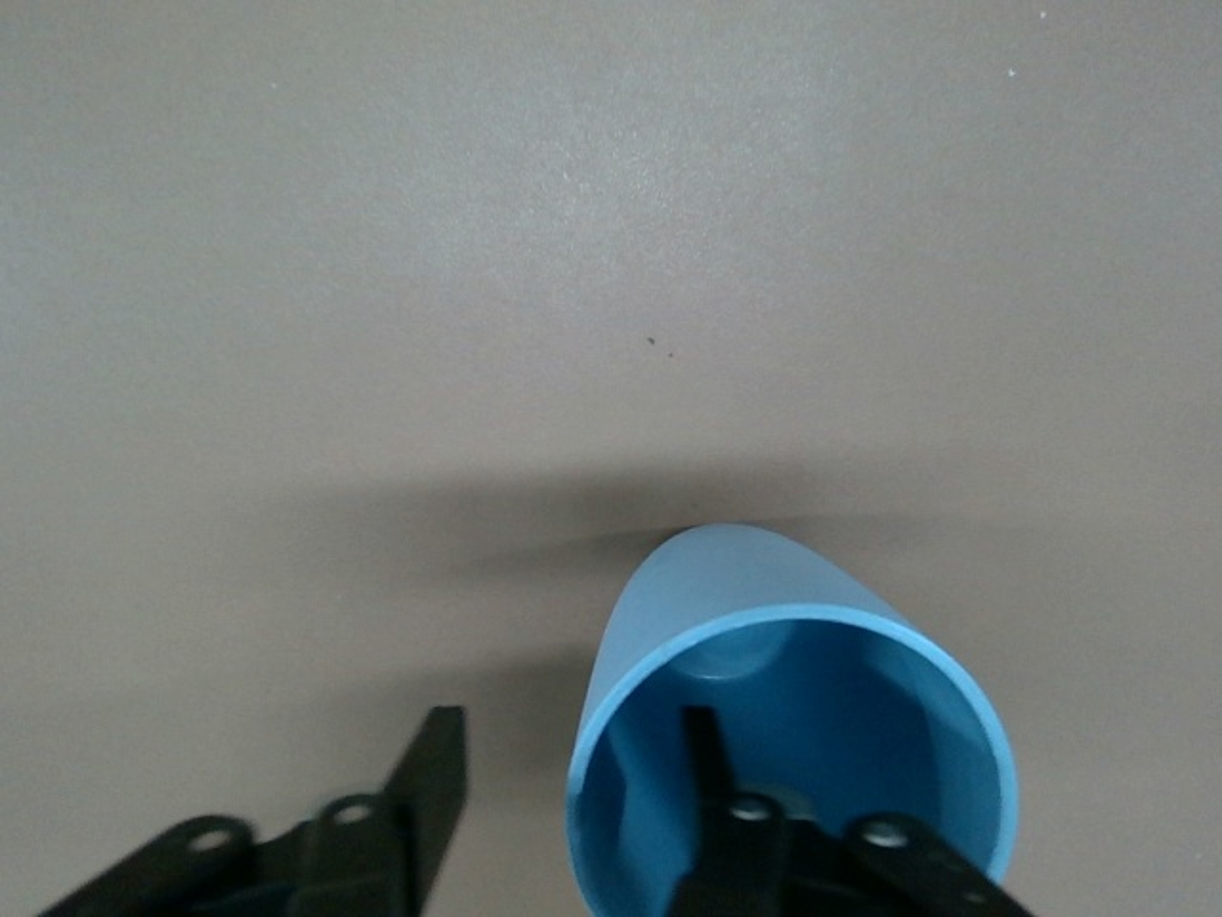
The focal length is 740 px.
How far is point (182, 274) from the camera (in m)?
0.210
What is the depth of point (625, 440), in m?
0.218
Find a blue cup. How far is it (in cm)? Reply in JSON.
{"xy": [850, 717], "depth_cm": 18.7}
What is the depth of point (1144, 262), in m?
0.209
